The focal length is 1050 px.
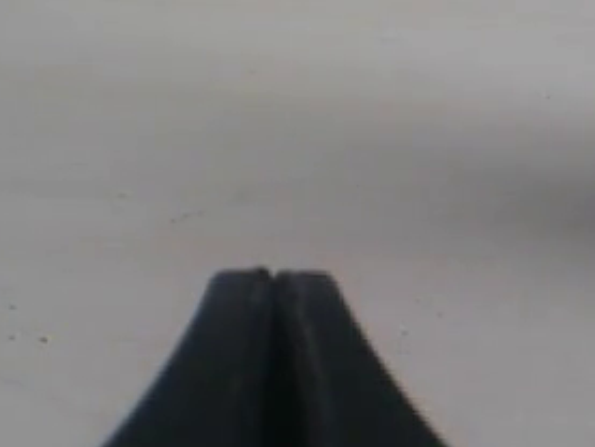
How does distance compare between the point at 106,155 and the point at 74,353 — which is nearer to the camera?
the point at 74,353

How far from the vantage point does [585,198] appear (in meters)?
0.41

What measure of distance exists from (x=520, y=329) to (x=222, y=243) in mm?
104

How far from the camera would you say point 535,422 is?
1.098ft

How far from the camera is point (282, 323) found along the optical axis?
0.10 metres

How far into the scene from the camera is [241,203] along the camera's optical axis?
39.0 centimetres

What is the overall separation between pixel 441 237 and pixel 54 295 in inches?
5.43

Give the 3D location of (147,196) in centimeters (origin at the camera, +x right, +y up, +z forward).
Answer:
(-5.5, 1.0, 38.7)

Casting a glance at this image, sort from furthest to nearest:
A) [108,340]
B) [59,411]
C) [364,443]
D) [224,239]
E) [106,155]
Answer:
[106,155], [224,239], [108,340], [59,411], [364,443]

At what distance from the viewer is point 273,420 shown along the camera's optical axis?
101 millimetres

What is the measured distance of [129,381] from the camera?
327 mm

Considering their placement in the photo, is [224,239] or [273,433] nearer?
[273,433]

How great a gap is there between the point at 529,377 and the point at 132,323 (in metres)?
0.13

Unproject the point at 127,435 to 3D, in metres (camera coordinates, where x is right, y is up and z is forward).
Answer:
(-0.013, -0.016, 0.085)

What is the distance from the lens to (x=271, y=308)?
10.7 cm

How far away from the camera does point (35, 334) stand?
1.104 ft

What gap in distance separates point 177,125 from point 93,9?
0.297 ft

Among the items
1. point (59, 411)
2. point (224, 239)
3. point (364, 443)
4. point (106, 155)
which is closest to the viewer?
point (364, 443)

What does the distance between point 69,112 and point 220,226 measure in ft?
0.28

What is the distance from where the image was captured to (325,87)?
0.45 m

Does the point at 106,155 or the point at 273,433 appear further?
the point at 106,155

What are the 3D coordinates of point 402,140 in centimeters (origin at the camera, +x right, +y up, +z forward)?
(4.3, 3.3, 42.7)
